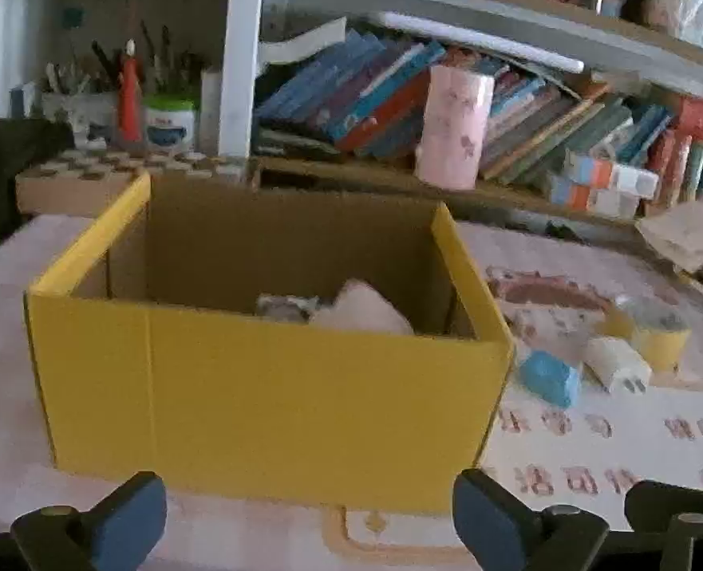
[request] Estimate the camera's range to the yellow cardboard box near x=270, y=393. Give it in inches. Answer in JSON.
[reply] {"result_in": 11.0}
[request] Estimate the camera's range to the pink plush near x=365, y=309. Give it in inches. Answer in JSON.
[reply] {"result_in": 14.7}
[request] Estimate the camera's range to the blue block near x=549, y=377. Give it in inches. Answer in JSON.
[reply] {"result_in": 17.7}
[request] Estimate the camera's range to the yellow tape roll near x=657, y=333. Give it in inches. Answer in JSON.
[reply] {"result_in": 20.0}
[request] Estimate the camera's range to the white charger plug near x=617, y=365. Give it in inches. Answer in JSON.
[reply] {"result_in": 18.5}
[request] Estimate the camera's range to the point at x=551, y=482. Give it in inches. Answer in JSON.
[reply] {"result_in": 14.3}
